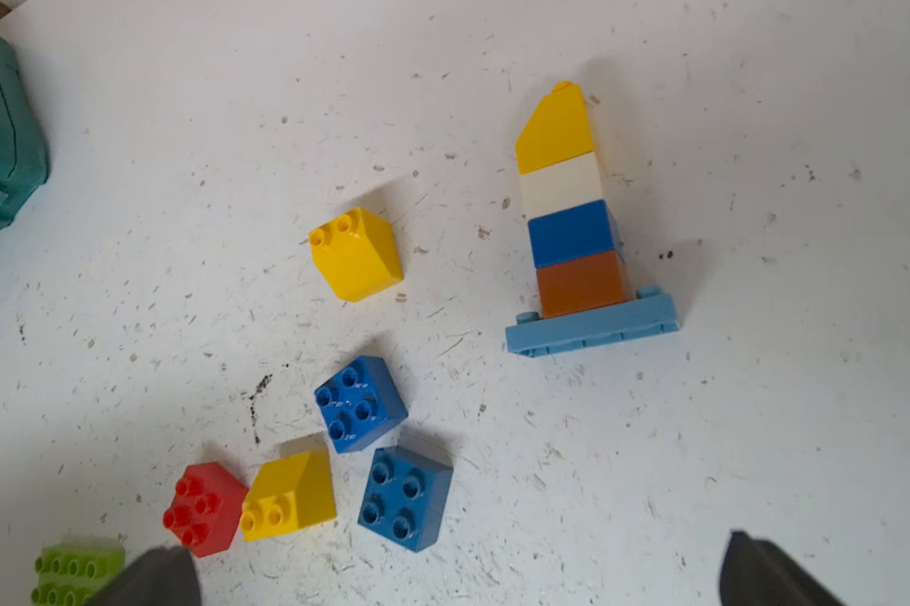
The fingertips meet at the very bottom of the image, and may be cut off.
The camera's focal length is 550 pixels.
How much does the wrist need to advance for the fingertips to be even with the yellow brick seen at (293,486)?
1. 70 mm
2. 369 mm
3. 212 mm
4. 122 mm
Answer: 4
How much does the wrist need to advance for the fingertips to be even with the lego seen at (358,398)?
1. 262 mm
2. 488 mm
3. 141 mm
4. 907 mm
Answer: 3
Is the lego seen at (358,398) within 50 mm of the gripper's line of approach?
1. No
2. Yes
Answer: 1
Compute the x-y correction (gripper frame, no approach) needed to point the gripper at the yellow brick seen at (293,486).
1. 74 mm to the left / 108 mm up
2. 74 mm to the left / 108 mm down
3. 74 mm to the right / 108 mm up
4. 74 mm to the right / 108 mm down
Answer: 2
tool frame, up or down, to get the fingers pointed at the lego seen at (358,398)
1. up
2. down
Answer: 2
